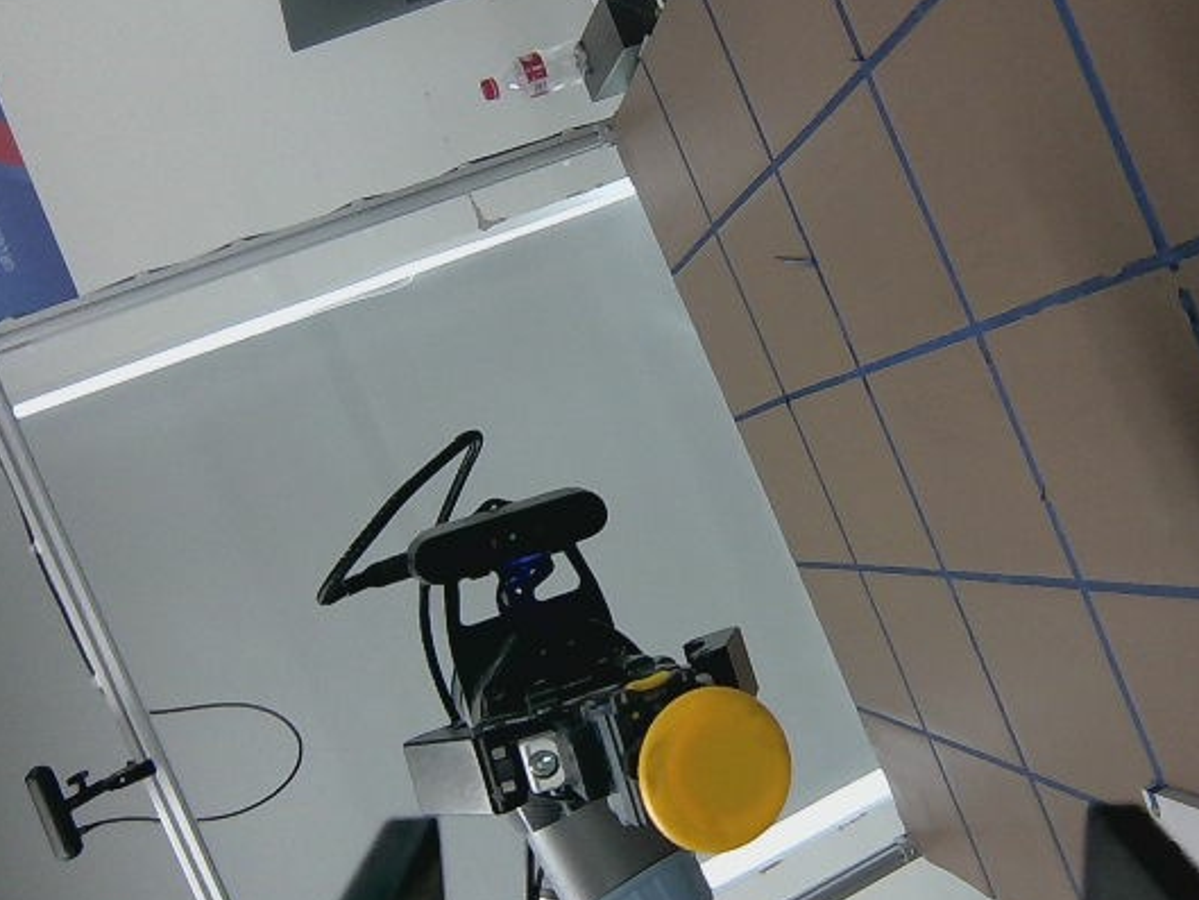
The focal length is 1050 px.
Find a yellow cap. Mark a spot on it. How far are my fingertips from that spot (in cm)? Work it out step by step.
Where the fingertips would meet: at (758, 840), depth ≈ 16.0 cm
Yellow cap: at (712, 774), depth ≈ 24.6 cm
Ahead = object depth − fingertip depth = 24.6 − 16.0 = 8.6 cm
Right of the fingertips ≈ -0.4 cm
Down from the fingertips ≈ 1.5 cm
Straight-line distance = √(ahead² + right² + down²) = √(8.6² + (-0.4)² + 1.5²) = 8.7 cm
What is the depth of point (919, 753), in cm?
138.4
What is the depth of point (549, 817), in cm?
47.4
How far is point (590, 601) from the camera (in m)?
0.448
